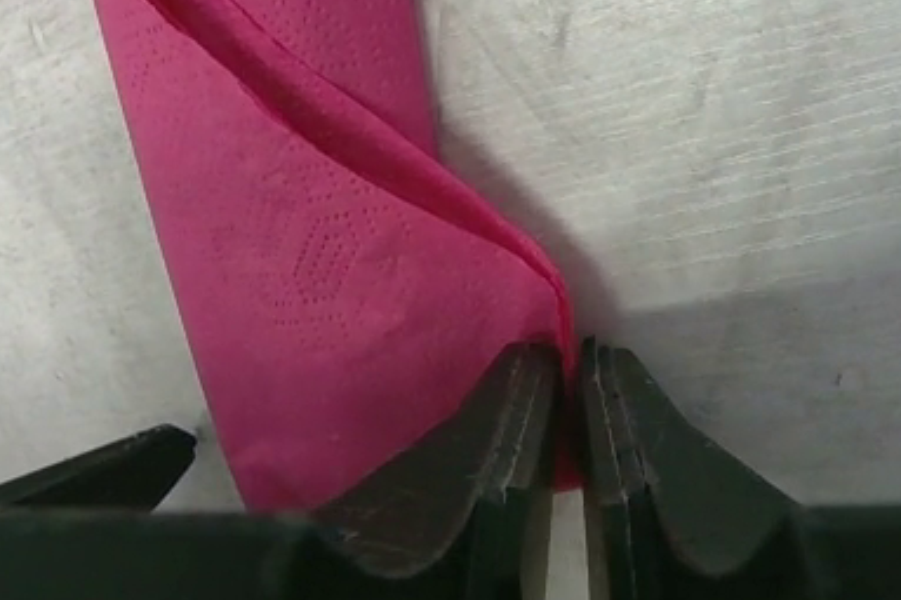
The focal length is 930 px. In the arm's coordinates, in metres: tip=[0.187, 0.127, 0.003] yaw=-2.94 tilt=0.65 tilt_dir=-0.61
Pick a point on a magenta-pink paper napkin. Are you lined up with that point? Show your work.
Magenta-pink paper napkin: at (351, 285)
Spot straight below the gripper: (551, 353)
Error right in the picture ≈ -0.034 m
Error up in the picture ≈ 0.007 m
Picture right, in the arm's axes = (cos(yaw), sin(yaw)) = (cos(-2.94), sin(-2.94)) = (-0.980, -0.200)
Picture up, in the arm's axes = (-sin(yaw), cos(yaw)) = (0.200, -0.980)
Move = error right × picture right + error up × picture up = -0.034 × (-0.980, -0.200) + 0.007 × (0.200, -0.980) = (0.035, 0.000) m
Goal = tip + move = (0.187, 0.127) + (0.035, 0.000) = (0.222, 0.127) m
Distance to move = √(0.035² + 0.000²) = 0.035 m
Lined up (within 0.02 m)? 0.035 ≥ 0.02, so no
